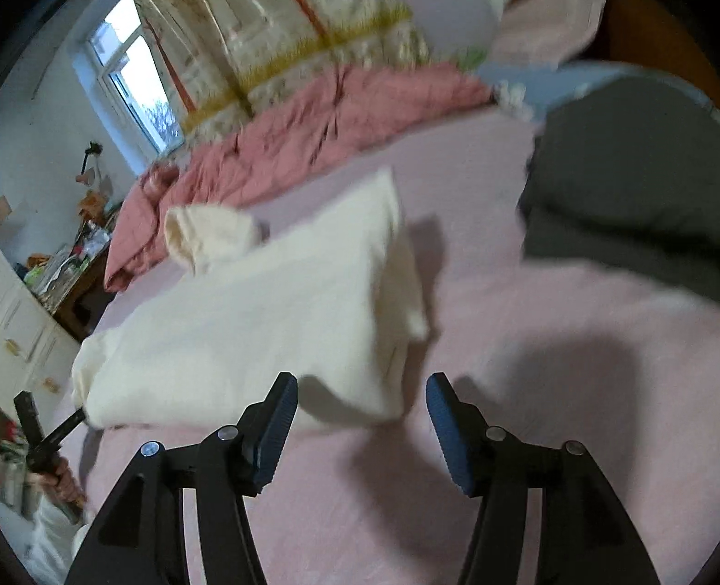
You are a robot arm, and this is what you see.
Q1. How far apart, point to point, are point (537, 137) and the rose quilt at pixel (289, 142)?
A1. 516 mm

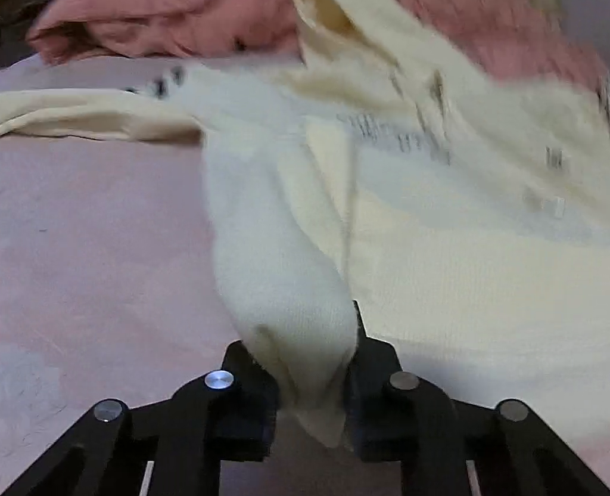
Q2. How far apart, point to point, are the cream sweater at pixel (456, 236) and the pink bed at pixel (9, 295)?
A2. 258 mm

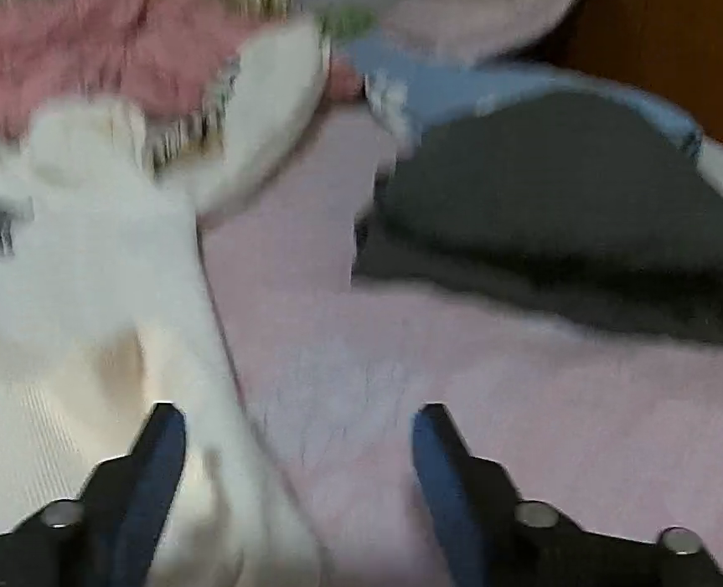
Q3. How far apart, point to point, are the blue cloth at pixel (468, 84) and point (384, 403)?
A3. 533 mm

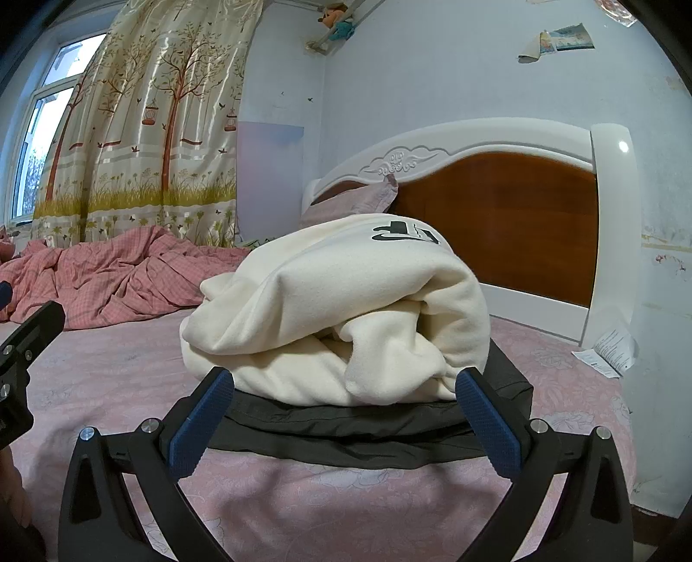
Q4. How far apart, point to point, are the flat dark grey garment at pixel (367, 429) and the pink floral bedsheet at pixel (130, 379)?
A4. 322 mm

